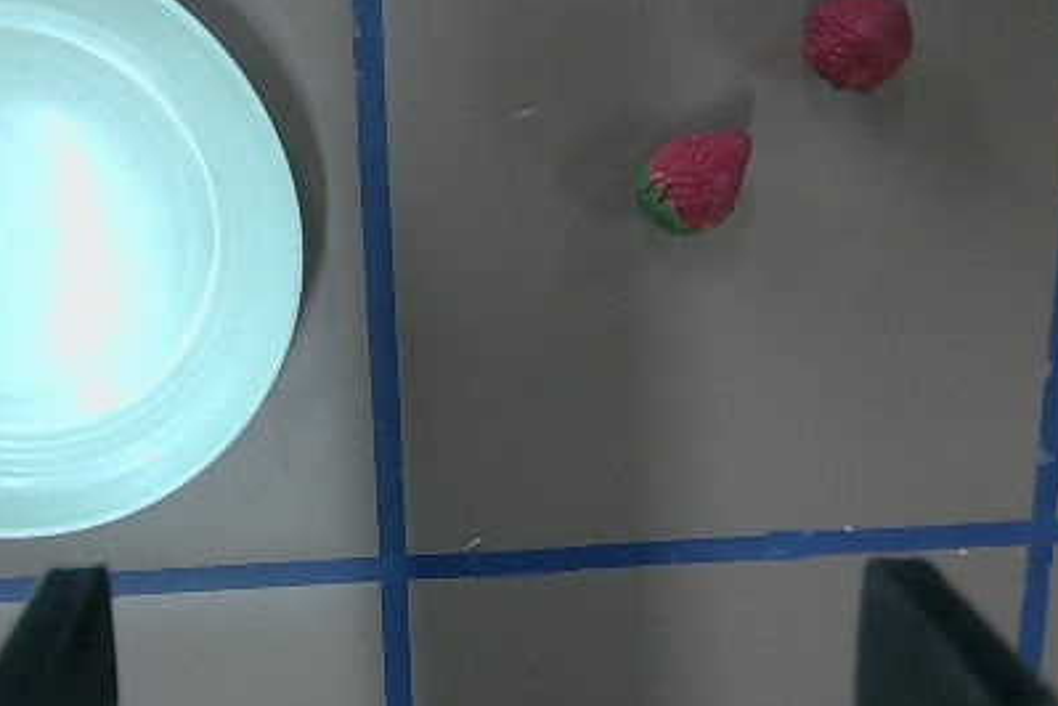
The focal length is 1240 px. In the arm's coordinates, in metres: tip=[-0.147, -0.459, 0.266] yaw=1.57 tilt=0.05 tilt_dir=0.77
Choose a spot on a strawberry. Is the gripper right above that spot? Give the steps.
Strawberry: at (688, 197)
Where the gripper would land: (417, 209)
Gap right in the picture ~ 0.085 m
Gap up in the picture ~ 0.006 m
Picture right, in the arm's axes = (cos(yaw), sin(yaw)) = (cos(1.57), sin(1.57)) = (0.001, 1.000)
Picture up, in the arm's axes = (-sin(yaw), cos(yaw)) = (-1.000, 0.001)
Move = gap right * picture right + gap up * picture up = 0.085 * (0.001, 1.000) + 0.006 * (-1.000, 0.001) = (-0.006, 0.085) m
Target = tip + move = (-0.147, -0.459) + (-0.006, 0.085) = (-0.153, -0.374) m
Length of the move = sqrt((-0.006)**2 + 0.085**2) = 0.085 m
Lined up (within 0.02 m)? 0.085 >= 0.02, so no
